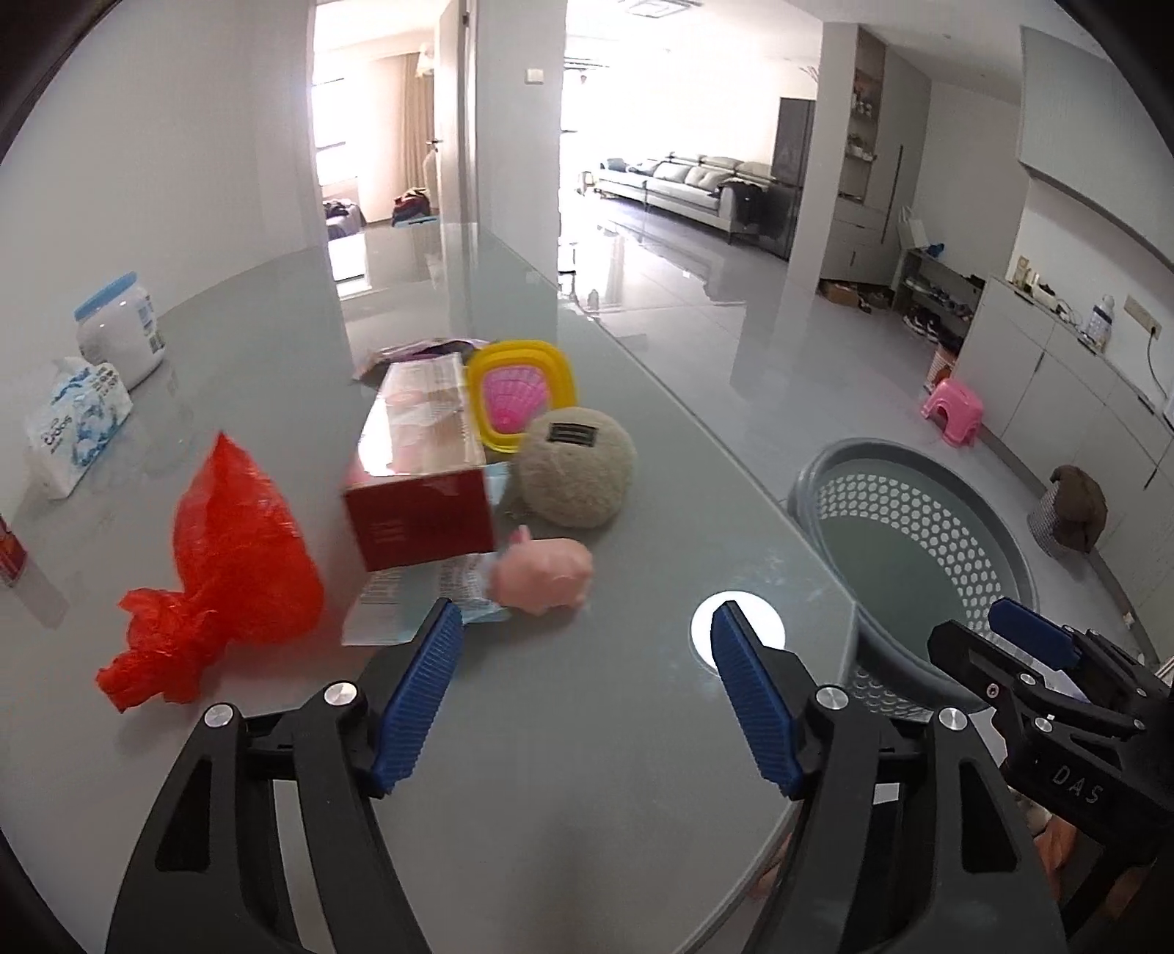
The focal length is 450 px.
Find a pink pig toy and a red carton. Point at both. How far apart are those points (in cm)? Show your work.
Pink pig toy: pixel (536, 574), depth ≈ 18.9 cm
Red carton: pixel (417, 505), depth ≈ 14.7 cm
Gap in the image plane ≈ 4.8 cm
Depth gap = 18.9 − 14.7 = 4.2 cm
Distance = √(gap in the image plane² + depth gap²) = √(4.8² + 4.2²) = 6.4 cm
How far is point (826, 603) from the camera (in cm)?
21.9
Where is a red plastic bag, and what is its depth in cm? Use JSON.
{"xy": [250, 581], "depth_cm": 15.7}
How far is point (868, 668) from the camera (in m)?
0.22
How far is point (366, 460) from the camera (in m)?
0.16
